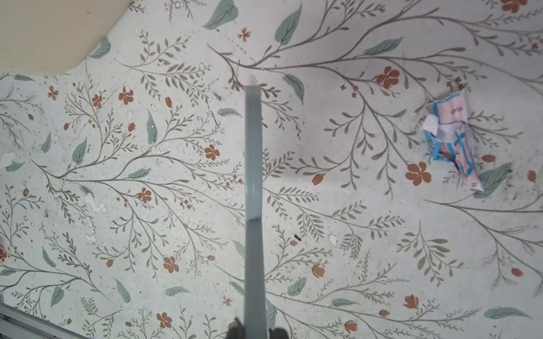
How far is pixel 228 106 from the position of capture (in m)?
0.271

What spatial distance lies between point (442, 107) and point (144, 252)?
12.06 inches

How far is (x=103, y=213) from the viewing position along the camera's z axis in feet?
1.040

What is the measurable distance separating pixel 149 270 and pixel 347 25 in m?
0.295

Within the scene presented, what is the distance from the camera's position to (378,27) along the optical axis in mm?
238

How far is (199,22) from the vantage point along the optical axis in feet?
0.880

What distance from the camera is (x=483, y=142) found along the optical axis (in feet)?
0.761

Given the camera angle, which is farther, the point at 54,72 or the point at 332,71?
the point at 54,72

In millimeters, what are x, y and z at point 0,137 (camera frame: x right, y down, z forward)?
(-322, -35, 337)

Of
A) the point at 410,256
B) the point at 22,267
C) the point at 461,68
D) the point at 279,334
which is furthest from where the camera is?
the point at 22,267

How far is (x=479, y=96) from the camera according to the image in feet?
0.750

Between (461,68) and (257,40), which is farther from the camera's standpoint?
(257,40)

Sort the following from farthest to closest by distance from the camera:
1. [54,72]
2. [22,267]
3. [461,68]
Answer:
[22,267]
[54,72]
[461,68]

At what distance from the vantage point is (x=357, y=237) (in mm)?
260

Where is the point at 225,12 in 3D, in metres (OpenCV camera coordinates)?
(-0.041, -0.129, 0.262)

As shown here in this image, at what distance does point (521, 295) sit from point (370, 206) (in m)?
0.131

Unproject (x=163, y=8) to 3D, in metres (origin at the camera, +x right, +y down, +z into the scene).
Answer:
(-0.101, -0.140, 0.275)

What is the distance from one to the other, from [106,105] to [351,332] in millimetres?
320

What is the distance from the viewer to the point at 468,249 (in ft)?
0.795

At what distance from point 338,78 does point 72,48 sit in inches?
9.75

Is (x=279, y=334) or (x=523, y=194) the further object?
(x=523, y=194)

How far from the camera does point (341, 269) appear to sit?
0.873 feet

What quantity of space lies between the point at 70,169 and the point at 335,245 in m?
0.295
